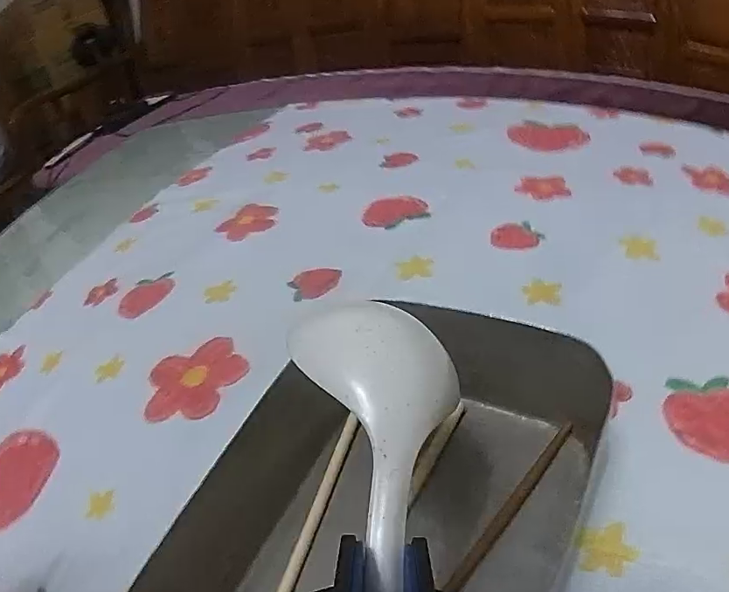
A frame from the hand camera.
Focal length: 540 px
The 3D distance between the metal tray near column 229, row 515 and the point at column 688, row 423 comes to 20 centimetres.
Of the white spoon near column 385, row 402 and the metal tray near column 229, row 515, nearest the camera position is the white spoon.
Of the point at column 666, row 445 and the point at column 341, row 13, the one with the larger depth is the point at column 341, row 13.
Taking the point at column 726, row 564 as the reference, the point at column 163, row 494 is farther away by 9 centimetres.
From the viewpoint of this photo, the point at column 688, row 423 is 21 centimetres away.
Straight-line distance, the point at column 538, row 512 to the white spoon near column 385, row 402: 10 centimetres.
